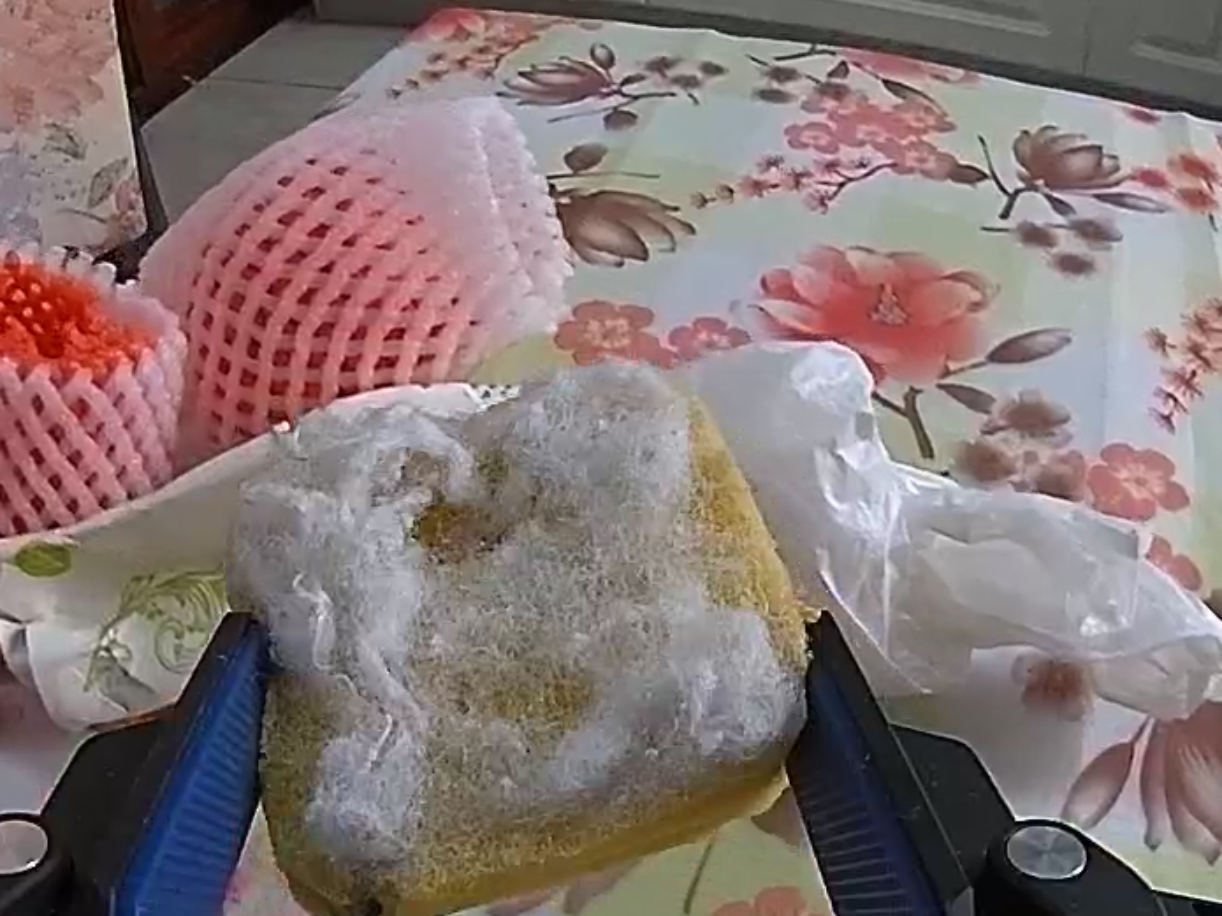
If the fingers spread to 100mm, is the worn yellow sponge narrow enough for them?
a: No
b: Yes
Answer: b: Yes
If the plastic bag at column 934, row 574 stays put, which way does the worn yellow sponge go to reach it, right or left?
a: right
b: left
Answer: a: right
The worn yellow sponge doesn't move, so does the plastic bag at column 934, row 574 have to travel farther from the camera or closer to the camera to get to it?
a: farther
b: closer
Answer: b: closer
